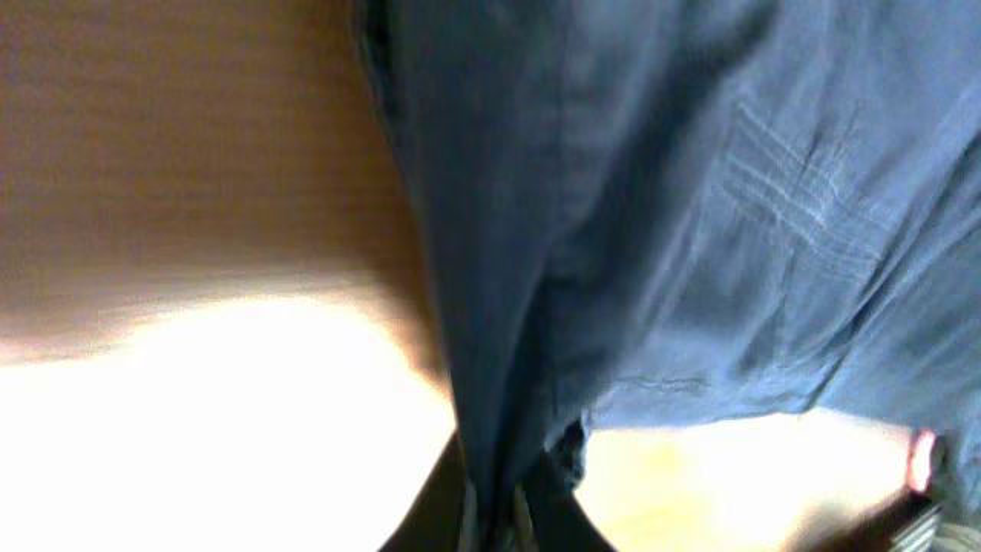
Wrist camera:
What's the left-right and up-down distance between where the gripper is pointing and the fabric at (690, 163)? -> 6.2 centimeters to the right and 3.6 centimeters up.
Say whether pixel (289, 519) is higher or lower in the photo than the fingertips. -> Lower.
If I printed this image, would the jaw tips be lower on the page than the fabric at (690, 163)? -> Yes.
